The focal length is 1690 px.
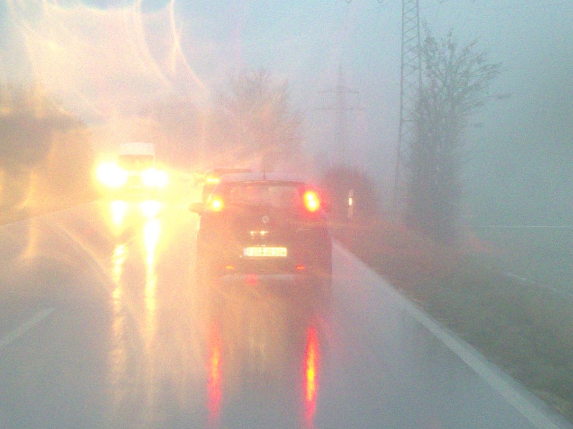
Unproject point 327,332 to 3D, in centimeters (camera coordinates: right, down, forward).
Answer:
(47, 135, 1953)

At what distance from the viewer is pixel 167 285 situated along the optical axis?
19.5 m

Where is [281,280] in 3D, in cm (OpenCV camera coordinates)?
(-6, 76, 1958)

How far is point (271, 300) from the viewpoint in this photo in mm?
19598

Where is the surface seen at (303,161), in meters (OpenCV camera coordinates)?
(0.20, -0.61, 19.58)

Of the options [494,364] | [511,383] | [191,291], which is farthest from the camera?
[191,291]

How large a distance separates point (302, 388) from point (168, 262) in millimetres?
2128

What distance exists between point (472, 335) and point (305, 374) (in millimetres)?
4068

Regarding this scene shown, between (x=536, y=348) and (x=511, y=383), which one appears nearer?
(x=511, y=383)

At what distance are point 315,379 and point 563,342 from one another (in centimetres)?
566

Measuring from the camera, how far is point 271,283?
1951 cm

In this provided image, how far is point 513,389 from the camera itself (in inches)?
463

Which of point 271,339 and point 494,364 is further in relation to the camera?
point 271,339

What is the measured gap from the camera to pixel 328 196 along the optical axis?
19.7m

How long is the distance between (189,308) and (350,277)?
189 centimetres

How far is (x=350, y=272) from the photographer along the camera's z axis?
19.6 m

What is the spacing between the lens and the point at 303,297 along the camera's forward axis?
64.4 feet

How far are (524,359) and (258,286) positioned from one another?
6679 millimetres

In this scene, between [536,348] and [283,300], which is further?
[283,300]

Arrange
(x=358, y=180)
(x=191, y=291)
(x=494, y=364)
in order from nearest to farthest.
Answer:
(x=494, y=364) → (x=191, y=291) → (x=358, y=180)

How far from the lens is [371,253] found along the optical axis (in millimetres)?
19470

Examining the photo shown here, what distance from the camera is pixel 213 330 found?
64.2ft

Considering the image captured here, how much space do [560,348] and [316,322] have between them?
6.02 m
